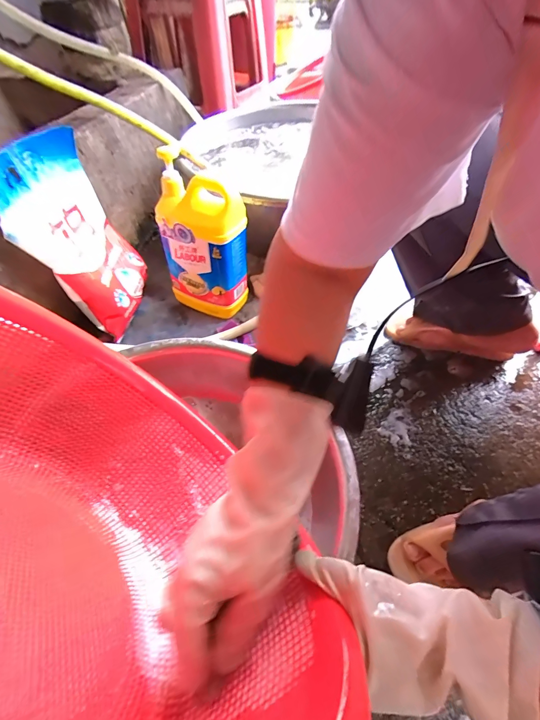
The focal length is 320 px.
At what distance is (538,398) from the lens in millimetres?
545

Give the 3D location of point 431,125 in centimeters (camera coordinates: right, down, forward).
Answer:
(8.6, -12.5, 17.3)

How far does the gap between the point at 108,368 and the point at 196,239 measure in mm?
265

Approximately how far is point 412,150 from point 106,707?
1.331 ft

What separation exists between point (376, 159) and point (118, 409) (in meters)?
0.393

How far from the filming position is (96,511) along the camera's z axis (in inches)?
14.91

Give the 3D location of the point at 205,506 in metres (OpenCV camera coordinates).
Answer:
(-0.079, 0.179, 0.396)

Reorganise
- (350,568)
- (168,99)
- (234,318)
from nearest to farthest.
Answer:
(350,568) → (234,318) → (168,99)

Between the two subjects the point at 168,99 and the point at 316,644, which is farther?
the point at 168,99

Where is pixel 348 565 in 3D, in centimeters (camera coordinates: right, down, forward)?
(6.1, 16.0, 25.2)

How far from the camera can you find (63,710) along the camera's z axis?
0.205 m

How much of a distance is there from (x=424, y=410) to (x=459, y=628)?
1.208 feet

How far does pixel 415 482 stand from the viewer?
0.457 meters

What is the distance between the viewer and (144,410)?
43.4 centimetres

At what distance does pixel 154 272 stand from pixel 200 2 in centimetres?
75.8

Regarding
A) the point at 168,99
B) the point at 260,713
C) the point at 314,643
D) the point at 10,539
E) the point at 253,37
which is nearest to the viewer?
the point at 260,713

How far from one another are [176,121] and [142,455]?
99.2 cm

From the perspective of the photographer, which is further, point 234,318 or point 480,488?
point 234,318

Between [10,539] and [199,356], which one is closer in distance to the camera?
[10,539]

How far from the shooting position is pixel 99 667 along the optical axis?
0.788ft

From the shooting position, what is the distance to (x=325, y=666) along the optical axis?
0.188 metres

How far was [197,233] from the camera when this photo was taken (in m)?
0.539

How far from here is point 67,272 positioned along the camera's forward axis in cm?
52.3
